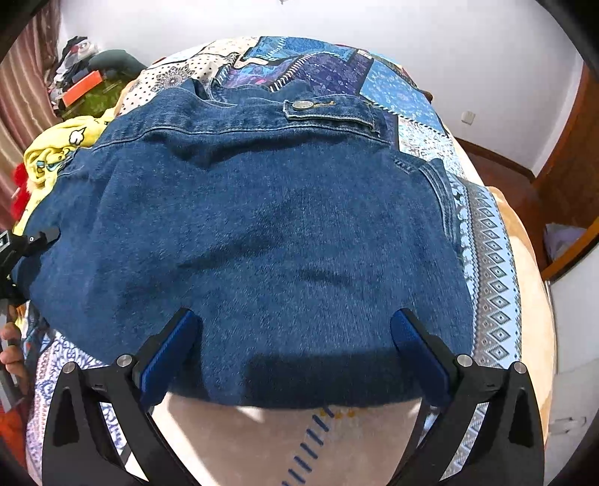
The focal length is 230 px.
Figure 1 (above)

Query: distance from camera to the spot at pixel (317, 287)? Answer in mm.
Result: about 114 mm
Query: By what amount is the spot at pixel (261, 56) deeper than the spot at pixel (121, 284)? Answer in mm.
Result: about 284 mm
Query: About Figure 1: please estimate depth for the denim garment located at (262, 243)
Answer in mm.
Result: about 124 mm
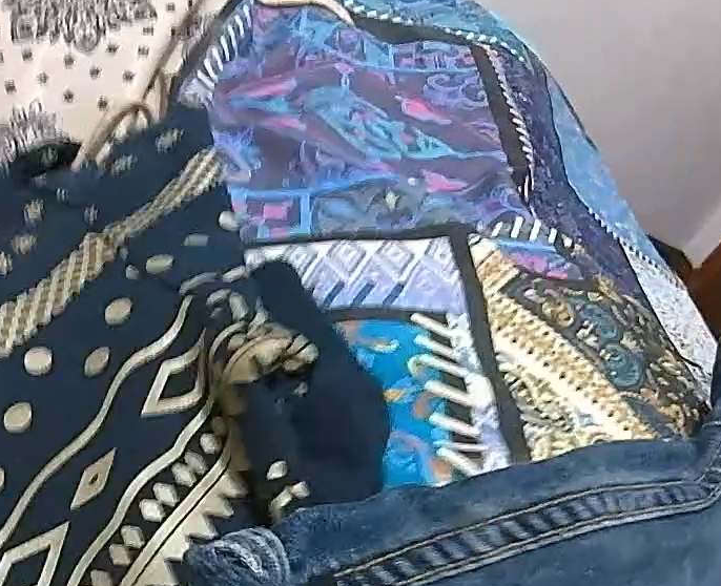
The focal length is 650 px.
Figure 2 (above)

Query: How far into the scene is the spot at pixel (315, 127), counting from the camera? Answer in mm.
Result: about 300 mm
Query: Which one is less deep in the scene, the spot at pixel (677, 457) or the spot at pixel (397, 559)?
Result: the spot at pixel (397, 559)
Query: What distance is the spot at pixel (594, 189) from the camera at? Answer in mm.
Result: about 561 mm
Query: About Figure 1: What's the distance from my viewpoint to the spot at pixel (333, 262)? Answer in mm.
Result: about 121 mm
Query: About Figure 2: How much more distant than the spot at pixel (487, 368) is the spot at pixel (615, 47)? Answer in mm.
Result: about 1318 mm
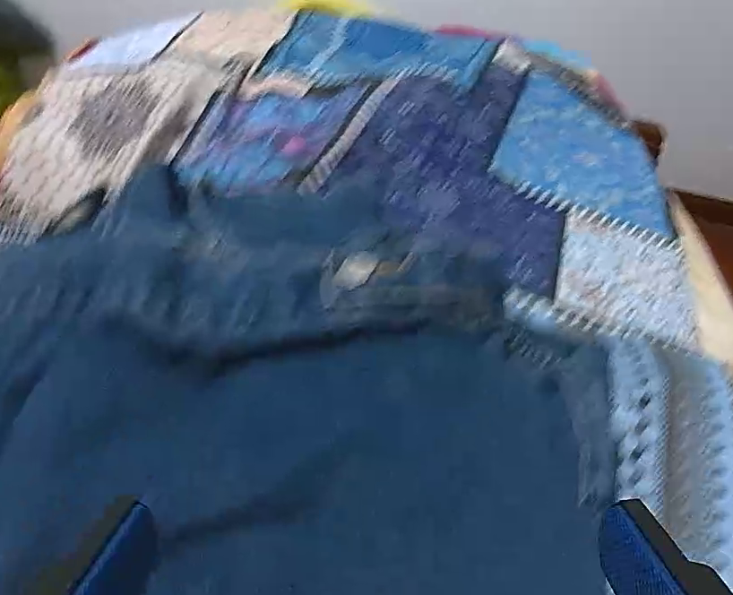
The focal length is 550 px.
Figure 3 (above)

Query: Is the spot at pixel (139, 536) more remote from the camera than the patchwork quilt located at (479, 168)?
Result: no
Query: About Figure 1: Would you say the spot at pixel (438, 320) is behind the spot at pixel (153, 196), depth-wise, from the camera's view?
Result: no
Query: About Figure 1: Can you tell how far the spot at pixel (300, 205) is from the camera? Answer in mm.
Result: about 134 mm
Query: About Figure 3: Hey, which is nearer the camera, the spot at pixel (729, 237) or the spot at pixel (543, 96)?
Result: the spot at pixel (543, 96)
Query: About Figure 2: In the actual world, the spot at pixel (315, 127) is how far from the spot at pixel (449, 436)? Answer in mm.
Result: about 183 mm
